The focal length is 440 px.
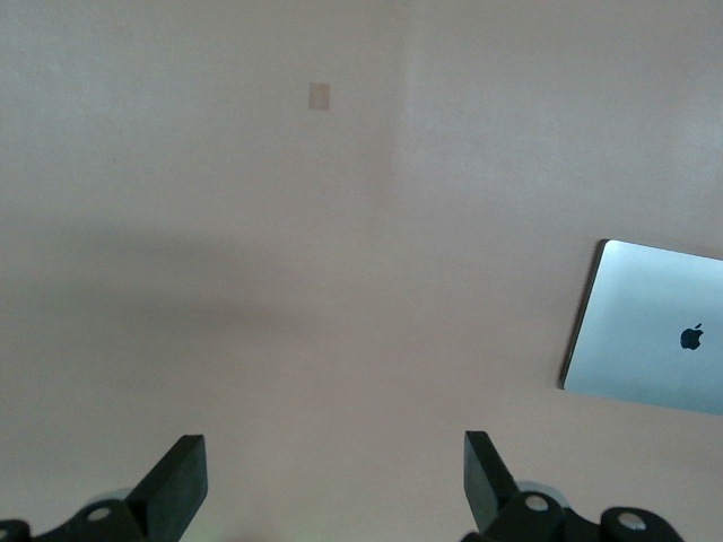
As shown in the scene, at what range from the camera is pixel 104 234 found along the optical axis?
0.53 metres

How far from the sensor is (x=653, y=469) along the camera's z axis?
2.052 ft

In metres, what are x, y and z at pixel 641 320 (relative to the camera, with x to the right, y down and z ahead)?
(0.364, 0.058, 0.572)

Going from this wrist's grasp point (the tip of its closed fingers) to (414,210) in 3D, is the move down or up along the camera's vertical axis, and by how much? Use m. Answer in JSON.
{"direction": "up", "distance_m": 0.142}

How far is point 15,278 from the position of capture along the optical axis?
53.5cm

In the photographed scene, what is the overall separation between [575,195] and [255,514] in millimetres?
609

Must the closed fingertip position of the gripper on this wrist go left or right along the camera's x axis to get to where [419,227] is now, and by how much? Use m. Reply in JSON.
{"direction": "right", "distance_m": 0.078}

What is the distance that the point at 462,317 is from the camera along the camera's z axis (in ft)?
1.86

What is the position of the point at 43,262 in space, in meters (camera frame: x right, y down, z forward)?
(-0.395, -0.017, 0.533)

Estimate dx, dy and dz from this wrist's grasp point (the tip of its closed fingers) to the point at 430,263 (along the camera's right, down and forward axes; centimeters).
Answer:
(9.3, -7.8, 38.7)

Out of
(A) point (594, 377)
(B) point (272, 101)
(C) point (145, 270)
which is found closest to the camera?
(B) point (272, 101)

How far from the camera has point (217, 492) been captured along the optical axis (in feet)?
1.99

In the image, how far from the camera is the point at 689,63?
514mm

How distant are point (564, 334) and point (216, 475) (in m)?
0.51

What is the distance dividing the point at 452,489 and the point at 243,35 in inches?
25.40

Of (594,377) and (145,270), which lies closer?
(145,270)

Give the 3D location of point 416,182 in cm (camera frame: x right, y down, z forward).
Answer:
(6.2, -11.3, 53.0)

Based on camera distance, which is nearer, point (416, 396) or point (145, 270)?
point (145, 270)

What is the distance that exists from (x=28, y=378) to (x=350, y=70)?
1.846 feet

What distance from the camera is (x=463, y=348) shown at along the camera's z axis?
1.891 feet

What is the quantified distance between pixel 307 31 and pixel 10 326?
0.52 meters

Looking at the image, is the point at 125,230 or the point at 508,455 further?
the point at 508,455

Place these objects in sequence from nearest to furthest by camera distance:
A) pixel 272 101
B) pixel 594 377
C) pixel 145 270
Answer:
1. pixel 272 101
2. pixel 145 270
3. pixel 594 377

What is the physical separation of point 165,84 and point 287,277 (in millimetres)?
263

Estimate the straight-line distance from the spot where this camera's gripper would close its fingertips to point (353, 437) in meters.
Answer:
0.46

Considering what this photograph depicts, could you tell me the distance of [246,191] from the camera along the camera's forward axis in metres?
0.53

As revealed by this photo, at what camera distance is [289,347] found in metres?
0.57
